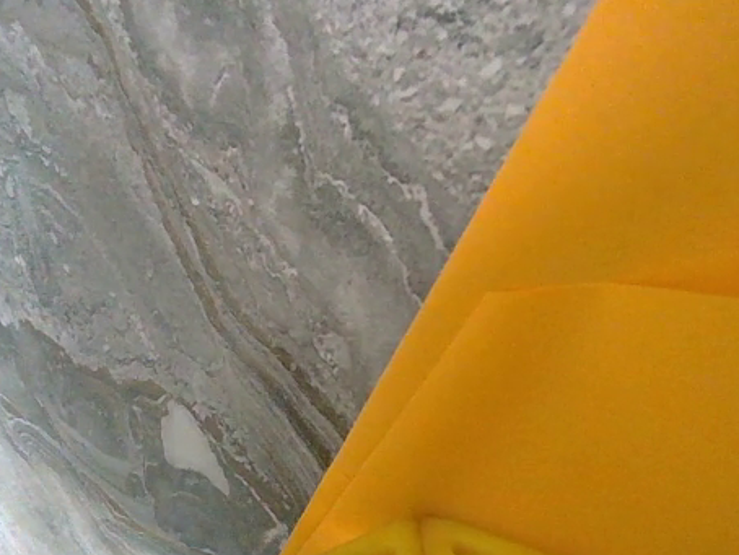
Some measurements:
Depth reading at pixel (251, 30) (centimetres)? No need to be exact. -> 9
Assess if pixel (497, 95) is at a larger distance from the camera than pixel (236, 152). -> no
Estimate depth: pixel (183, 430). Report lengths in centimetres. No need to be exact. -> 13
